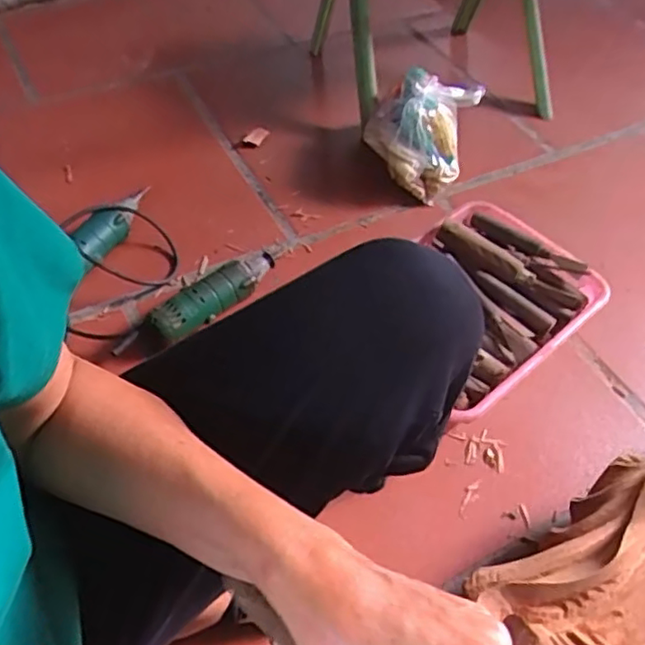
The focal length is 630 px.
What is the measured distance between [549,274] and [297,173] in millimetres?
477

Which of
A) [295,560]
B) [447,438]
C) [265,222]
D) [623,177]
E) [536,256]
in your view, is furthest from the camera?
[623,177]

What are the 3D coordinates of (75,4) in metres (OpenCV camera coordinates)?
(-0.469, -0.604, 1.199)

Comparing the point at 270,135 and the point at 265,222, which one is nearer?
the point at 265,222

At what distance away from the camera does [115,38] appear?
3.851ft

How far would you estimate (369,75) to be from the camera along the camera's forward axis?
0.955 m

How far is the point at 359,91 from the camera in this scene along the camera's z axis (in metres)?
1.017

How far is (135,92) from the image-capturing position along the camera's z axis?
108.9cm

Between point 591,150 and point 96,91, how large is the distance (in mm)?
887

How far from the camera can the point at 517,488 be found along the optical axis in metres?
0.722

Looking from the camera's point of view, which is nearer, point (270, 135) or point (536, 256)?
point (536, 256)

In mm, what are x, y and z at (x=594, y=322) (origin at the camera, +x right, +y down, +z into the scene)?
(367, 1, 853)

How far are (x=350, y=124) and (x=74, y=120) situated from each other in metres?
0.476

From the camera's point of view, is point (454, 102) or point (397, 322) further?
point (454, 102)

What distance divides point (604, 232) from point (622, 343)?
0.189 m

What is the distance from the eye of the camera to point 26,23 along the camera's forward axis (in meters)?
1.165

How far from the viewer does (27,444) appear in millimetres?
351

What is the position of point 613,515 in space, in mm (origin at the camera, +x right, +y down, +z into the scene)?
(260, 173, 564)

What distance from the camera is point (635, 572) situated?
0.519 metres

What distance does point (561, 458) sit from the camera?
0.755 m

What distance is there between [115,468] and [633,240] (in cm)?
88.1

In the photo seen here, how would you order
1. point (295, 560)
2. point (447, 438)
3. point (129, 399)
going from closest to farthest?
1. point (295, 560)
2. point (129, 399)
3. point (447, 438)

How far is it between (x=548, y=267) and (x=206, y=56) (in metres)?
0.709
